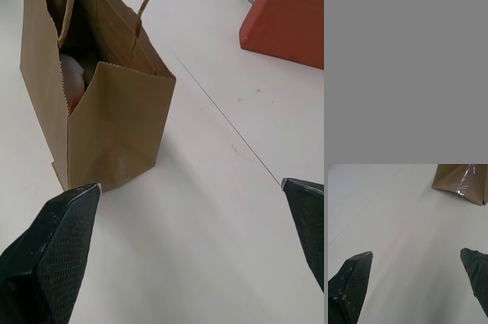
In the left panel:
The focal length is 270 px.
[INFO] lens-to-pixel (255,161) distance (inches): 14.3
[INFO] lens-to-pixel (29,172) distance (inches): 10.6
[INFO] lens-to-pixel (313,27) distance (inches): 17.3
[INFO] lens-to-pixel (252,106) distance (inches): 16.3
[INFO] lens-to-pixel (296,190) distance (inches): 3.6
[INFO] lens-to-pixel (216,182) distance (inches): 12.8
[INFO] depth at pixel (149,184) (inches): 11.7
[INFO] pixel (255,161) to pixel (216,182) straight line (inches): 3.0
